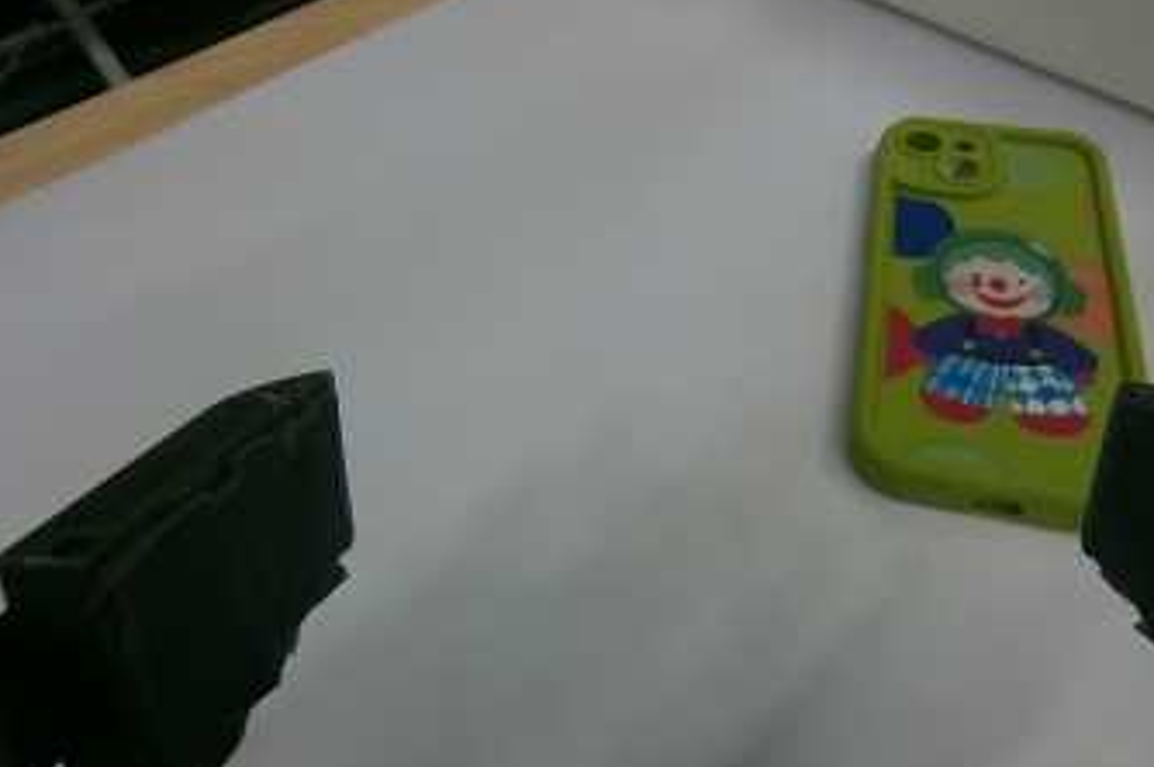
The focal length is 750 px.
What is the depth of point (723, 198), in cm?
26.8
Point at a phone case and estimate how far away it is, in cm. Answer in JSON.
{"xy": [989, 319], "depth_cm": 21.4}
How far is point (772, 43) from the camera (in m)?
0.327
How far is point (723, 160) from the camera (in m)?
0.280
